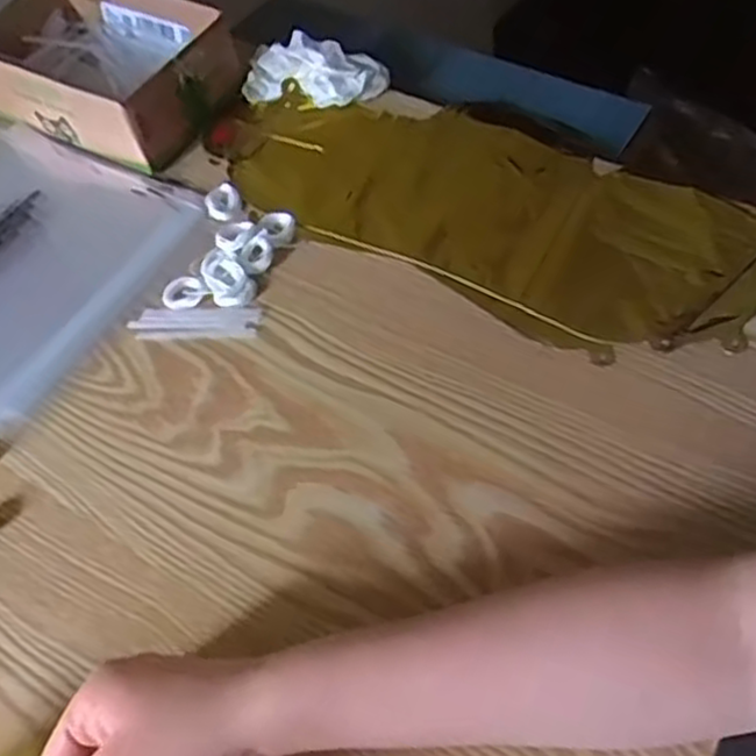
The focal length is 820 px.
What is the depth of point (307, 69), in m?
0.657
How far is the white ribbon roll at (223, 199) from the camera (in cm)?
60.4
